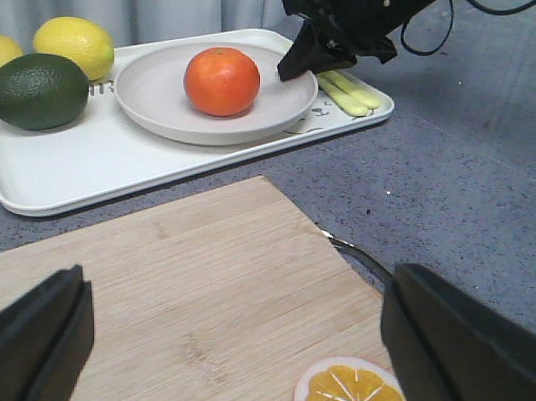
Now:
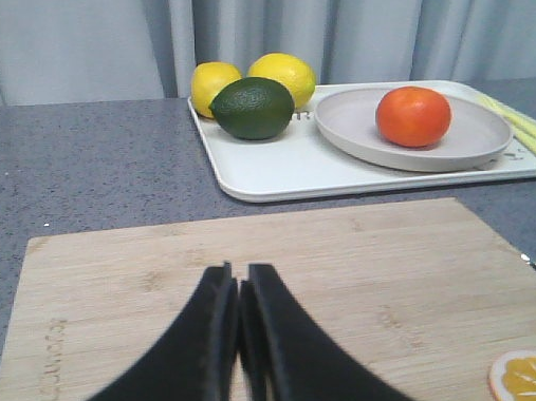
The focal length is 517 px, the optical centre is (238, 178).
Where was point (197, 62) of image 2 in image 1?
out of view
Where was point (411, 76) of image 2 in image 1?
[223, 24]
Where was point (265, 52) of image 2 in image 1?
[53, 12]
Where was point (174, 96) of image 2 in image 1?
out of view
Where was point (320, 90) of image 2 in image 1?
[124, 53]
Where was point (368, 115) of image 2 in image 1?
[178, 80]
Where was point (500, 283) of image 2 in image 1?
[305, 275]
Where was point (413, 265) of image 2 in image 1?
[220, 272]
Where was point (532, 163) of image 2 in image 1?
[337, 117]
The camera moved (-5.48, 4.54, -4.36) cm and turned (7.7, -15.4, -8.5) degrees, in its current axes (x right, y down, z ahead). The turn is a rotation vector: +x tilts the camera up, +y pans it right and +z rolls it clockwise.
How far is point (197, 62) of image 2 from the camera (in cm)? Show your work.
Match in image 1: out of view, so can't triangulate
Estimated depth ≈ 68.8 cm
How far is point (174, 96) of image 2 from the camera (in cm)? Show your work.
Match in image 1: out of view, so can't triangulate
Estimated depth ≈ 68.7 cm
